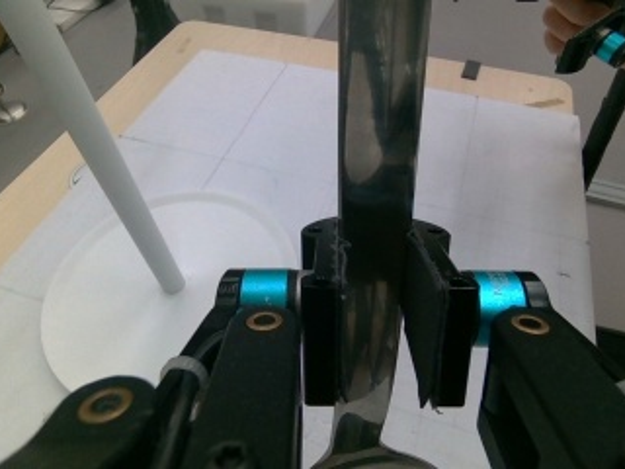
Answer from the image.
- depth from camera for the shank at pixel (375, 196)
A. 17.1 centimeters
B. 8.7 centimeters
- B.
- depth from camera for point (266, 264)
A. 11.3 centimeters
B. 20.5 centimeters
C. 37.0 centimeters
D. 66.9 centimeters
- C.
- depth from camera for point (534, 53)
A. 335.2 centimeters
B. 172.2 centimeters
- B.
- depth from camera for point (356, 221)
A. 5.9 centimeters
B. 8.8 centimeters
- B.
